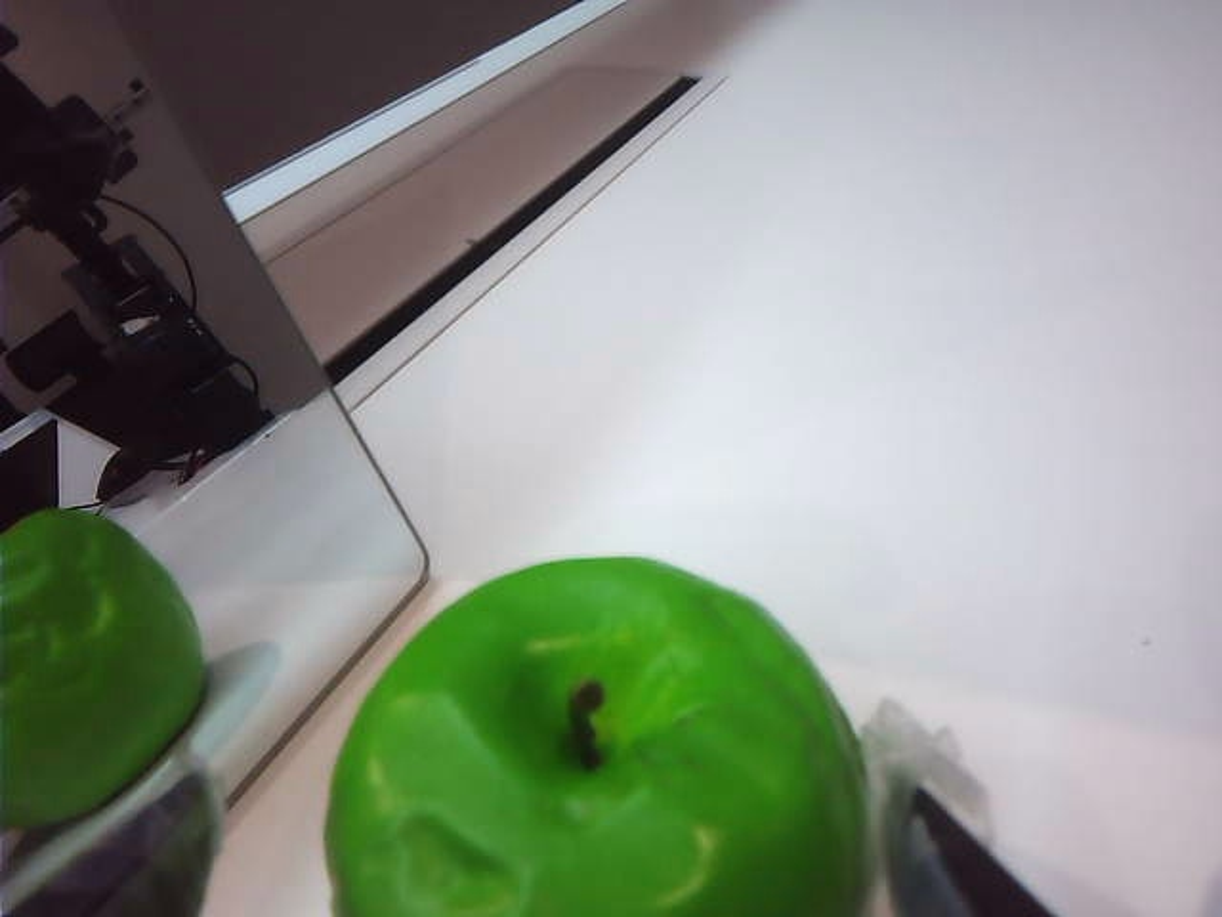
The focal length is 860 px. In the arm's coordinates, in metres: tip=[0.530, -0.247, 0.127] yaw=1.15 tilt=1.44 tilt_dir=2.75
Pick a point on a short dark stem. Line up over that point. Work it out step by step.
Short dark stem: at (587, 696)
Where the gripper would land: (557, 847)
Gap right in the image ≈ 0.001 m
Gap up in the image ≈ 0.021 m
Image right, in the arm's axes = (cos(yaw), sin(yaw)) = (cos(1.15), sin(1.15)) = (0.408, 0.913)
Image up, in the arm's axes = (-sin(yaw), cos(yaw)) = (-0.913, 0.408)
Move = gap right × image right + gap up × image up = 0.001 × (0.408, 0.913) + 0.021 × (-0.913, 0.408) = (-0.019, 0.009) m
Target = tip + move = (0.530, -0.247) + (-0.019, 0.009) = (0.511, -0.238) m
Length of the move = √((-0.019)² + 0.009²) = 0.021 m
Lined up to begin with (within 0.02 m)? 0.021 ≥ 0.02, so no
